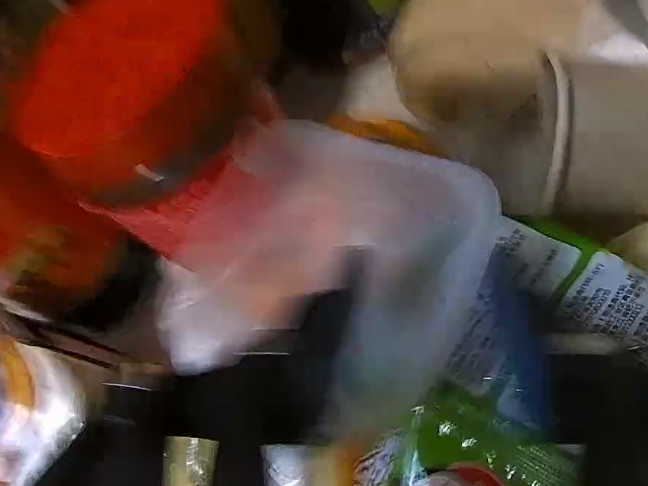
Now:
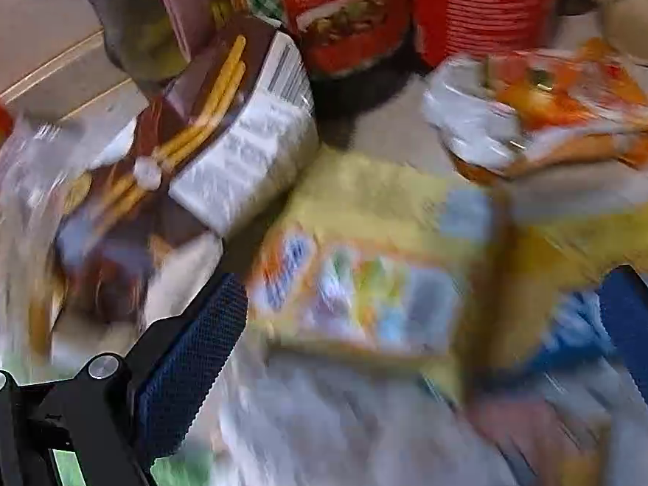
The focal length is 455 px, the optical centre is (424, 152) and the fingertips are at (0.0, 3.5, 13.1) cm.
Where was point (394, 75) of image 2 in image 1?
[137, 257]
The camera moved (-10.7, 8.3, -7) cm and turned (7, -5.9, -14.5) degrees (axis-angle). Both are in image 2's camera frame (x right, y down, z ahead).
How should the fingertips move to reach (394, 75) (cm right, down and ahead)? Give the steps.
Same point in image 1: (137, 257)
Lens distortion: too large to triangulate
Depth by eye ≈ 24.3 cm
Right of the camera = (x − centre x) × depth ÷ focal length = (394 − 424) × 24.3 ÷ 455 = -1.6 cm
Down from the camera = (y − centre y) × depth ÷ focal length = (75 − 152) × 24.3 ÷ 455 = -4.1 cm
From the fingertips = (right, down, depth) − fingertips = (-1.6, -4.1, 24.3) − (0.0, 3.5, 13.1) = (-1.6, -7.6, 11.2) cm
Between the fingers? no
